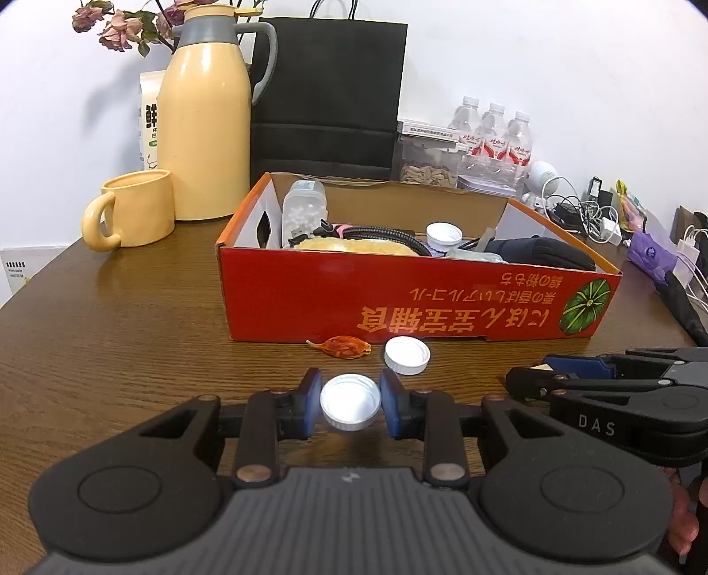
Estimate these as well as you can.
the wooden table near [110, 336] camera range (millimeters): 203
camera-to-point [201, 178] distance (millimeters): 381
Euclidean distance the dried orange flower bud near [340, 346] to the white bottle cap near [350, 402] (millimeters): 73
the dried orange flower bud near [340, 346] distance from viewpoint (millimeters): 211
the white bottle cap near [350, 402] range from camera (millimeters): 140
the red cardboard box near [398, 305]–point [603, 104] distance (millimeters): 855
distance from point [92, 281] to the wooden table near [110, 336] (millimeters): 114
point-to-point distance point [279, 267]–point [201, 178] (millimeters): 283
